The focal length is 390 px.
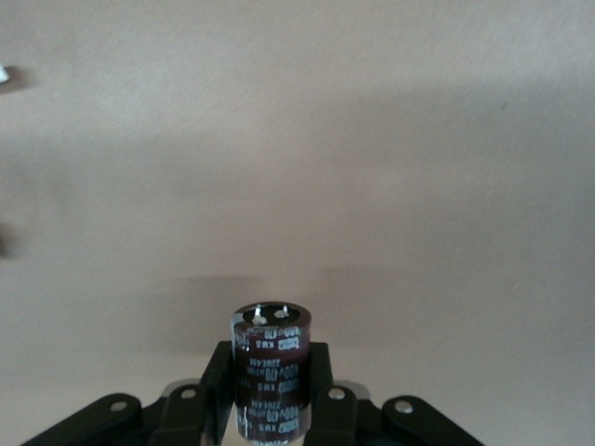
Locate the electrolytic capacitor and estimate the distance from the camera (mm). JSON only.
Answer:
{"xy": [270, 371], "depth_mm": 128}

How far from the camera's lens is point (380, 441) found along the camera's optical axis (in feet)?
0.343

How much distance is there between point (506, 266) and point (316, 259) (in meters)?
0.096

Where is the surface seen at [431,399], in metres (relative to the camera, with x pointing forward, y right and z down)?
(0.219, 0.078, 0.102)

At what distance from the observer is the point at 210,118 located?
0.181 meters

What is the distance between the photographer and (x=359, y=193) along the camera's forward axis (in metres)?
0.187

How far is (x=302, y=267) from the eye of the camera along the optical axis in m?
0.200

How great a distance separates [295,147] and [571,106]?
4.91 inches

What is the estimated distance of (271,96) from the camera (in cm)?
17.7

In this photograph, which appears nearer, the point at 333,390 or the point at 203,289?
the point at 333,390

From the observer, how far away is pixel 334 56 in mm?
171

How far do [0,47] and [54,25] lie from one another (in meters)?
0.028

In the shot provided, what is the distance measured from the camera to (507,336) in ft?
0.672

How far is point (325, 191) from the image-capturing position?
7.41 inches

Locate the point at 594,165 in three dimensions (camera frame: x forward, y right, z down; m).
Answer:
(0.178, 0.138, -0.027)

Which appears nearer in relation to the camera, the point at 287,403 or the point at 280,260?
the point at 287,403

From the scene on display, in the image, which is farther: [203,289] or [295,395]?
[203,289]

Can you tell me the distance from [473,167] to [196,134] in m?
0.132
